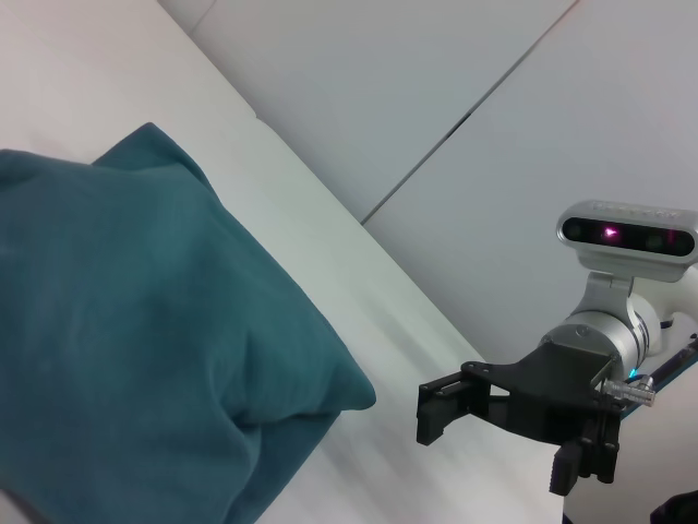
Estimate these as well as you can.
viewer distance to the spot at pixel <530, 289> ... 87.3 centimeters.
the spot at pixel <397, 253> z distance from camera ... 92.1 centimeters.
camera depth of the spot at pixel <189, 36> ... 99.0 centimeters.
